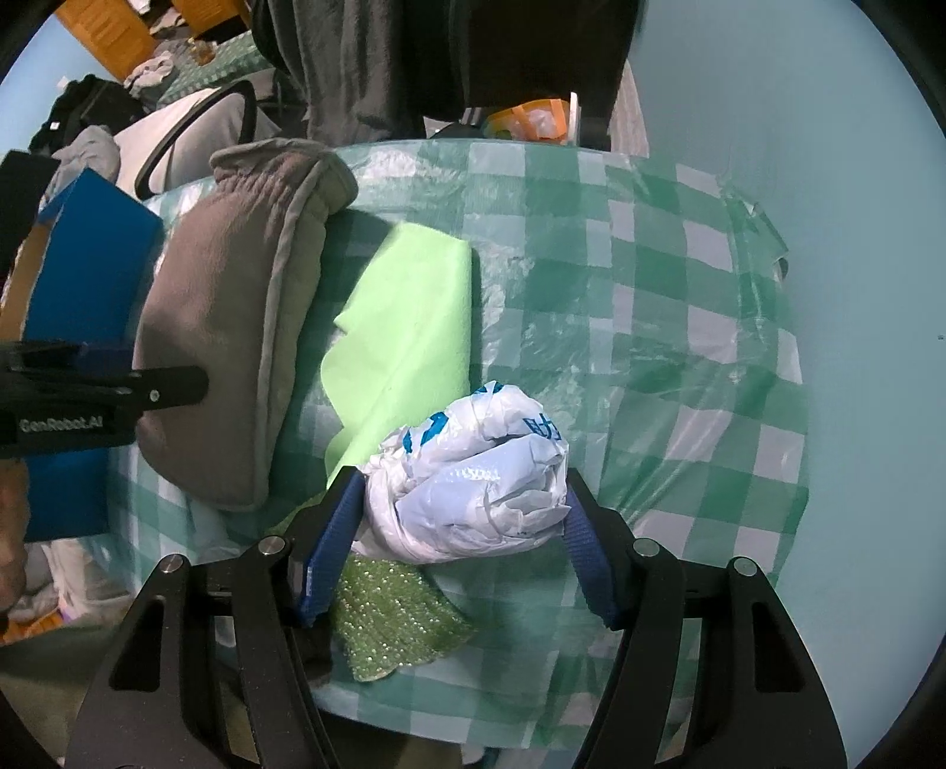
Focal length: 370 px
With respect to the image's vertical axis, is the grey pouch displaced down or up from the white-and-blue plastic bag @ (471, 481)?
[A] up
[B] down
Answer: A
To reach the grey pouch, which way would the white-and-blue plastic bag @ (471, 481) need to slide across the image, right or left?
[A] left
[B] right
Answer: A
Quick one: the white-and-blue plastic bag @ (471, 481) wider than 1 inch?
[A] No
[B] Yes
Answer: B
